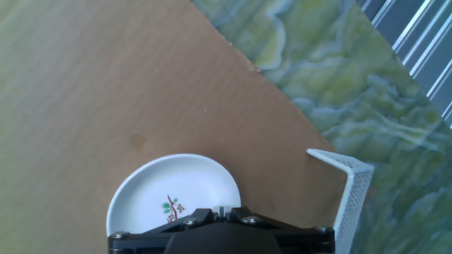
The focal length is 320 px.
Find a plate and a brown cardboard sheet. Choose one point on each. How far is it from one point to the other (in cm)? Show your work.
Plate: pixel (182, 183), depth ~ 22.7 cm
Brown cardboard sheet: pixel (137, 90), depth ~ 22.5 cm
Difference across the image ~ 7.3 cm
Depth difference = 22.7 - 22.5 = 0.2 cm
Total distance = sqrt(difference across the image**2 + depth difference**2) = sqrt(7.3**2 + 0.2**2) = 7.3 cm
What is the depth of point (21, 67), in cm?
19.7
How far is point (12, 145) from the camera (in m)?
0.204
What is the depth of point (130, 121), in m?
0.228
